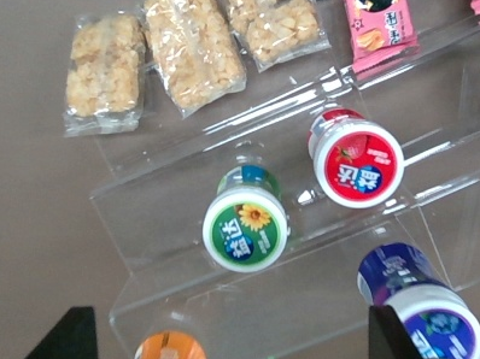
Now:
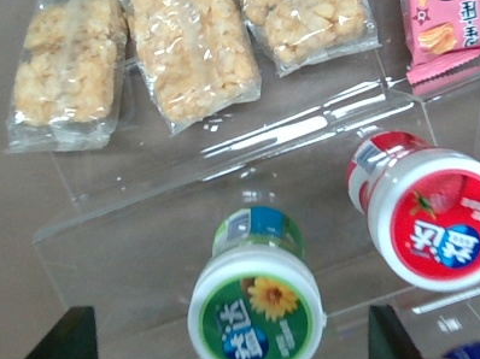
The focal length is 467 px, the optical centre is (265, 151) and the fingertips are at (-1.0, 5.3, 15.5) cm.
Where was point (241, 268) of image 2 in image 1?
[234, 199]
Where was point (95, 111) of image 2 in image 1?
[127, 103]
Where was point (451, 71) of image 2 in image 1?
[383, 62]
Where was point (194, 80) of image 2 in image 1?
[197, 77]
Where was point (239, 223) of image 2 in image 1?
[233, 175]
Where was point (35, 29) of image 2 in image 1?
[78, 45]
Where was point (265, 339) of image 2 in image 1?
[251, 242]
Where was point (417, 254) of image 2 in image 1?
[342, 185]
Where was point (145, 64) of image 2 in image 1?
[160, 67]
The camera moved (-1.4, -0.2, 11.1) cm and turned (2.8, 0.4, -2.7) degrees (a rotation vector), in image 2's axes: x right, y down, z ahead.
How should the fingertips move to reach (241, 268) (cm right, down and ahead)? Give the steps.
In image 1: (234, 199)
Lens distortion: small
Without the rotation = (234, 199) rotated by (-2.8, -0.4, 2.7) degrees = (228, 221)
Disparity in y = 221 − 268 = -47 px
Pixels from centre = 221 − 151 = 70 px
Depth = (focal length × move down − pixels from centre × move ahead) ÷ disparity = (467 × (-0.2) − 70 × 11.1) ÷ (-47) = (-93.4 − 777) ÷ (-47) = -870.4 ÷ (-47) = 18.5 cm
Right of the camera = (x − centre x) × depth ÷ focal length = (241 − 265) × 18.5 ÷ 467 = -1.0 cm
Down from the camera = (y − centre y) × depth ÷ focal length = (268 − 151) × 18.5 ÷ 467 = 4.6 cm
From the fingertips = (right, down, depth) − fingertips = (-1.0, 4.6, 18.5) − (-1.0, 5.3, 15.5) = (0.0, -0.7, 3.0) cm
If I closed now, would that point be between the fingertips? no
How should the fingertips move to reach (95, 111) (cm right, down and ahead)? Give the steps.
In image 1: (127, 103)
Lens distortion: small
Without the rotation = (127, 103) rotated by (-2.8, -0.4, 2.7) degrees = (126, 119)
Disparity in x = 126 − 95 = 31 px
Pixels from centre = 126 − 265 = -139 px
Depth = (focal length × move right − pixels from centre × move ahead) ÷ disparity = (467 × (-1.4) − (-139) × 11.1) ÷ 31 = (-653.8 − (-1542.9)) ÷ 31 = 889.1 ÷ 31 = 28.7 cm
Right of the camera = (x − centre x) × depth ÷ focal length = (95 − 265) × 28.7 ÷ 467 = -10.4 cm
Down from the camera = (y − centre y) × depth ÷ focal length = (111 − 151) × 28.7 ÷ 467 = -2.5 cm
From the fingertips = (right, down, depth) − fingertips = (-10.4, -2.5, 28.7) − (-1.0, 5.3, 15.5) = (-9.4, -7.8, 13.2) cm
If I closed now, would that point be between the fingertips? no
